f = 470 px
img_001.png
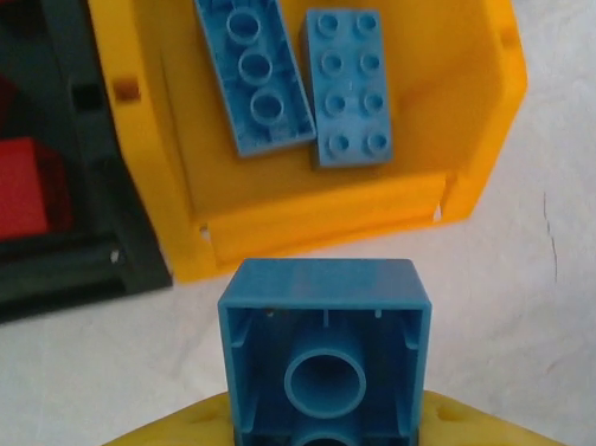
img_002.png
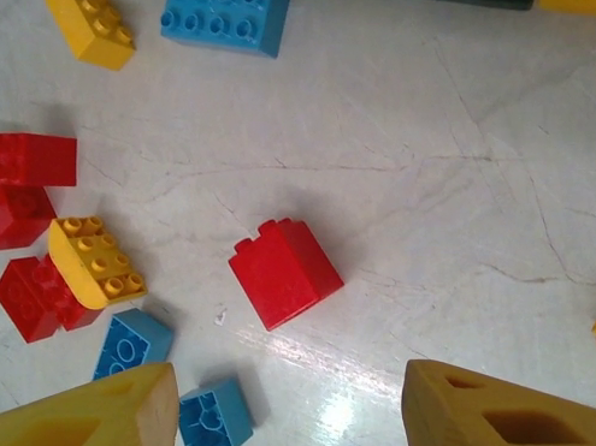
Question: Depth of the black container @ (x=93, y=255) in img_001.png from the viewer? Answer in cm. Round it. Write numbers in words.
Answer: fifteen centimetres

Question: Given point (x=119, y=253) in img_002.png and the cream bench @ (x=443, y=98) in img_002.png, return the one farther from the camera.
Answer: point (x=119, y=253) in img_002.png

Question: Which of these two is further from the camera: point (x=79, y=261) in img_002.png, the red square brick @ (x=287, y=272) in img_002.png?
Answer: point (x=79, y=261) in img_002.png

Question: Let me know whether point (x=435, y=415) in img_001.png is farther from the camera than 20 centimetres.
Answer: no

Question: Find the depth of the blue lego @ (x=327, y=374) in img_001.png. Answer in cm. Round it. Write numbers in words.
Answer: eight centimetres

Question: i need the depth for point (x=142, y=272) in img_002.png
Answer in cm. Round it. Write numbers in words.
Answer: twenty-nine centimetres

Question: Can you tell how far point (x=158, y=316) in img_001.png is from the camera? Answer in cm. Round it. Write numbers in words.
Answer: twenty centimetres

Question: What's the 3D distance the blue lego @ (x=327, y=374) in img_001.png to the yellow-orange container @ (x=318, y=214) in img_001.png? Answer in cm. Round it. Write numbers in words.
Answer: nine centimetres

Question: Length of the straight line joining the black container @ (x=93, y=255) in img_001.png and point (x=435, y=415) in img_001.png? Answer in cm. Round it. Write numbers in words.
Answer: twelve centimetres

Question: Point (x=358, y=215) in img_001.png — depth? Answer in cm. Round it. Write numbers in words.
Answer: seventeen centimetres

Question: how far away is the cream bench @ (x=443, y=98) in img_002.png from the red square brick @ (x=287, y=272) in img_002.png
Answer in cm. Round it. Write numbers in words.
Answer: ten centimetres

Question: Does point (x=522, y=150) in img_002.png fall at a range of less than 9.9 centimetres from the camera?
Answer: no

